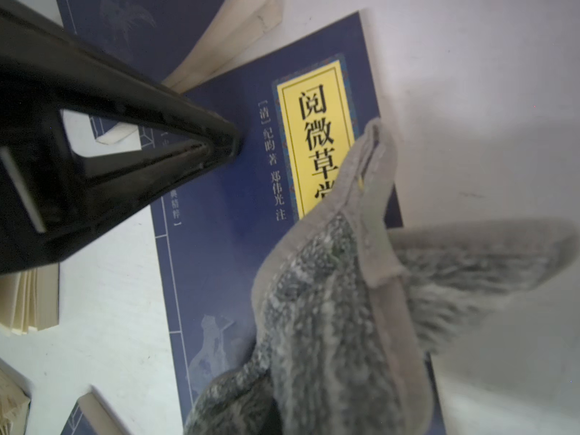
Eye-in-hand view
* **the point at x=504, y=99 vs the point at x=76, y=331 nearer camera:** The point at x=504, y=99.
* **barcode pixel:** Barcode not found.
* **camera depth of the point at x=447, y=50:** 9.6 centimetres.
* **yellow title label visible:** YES.
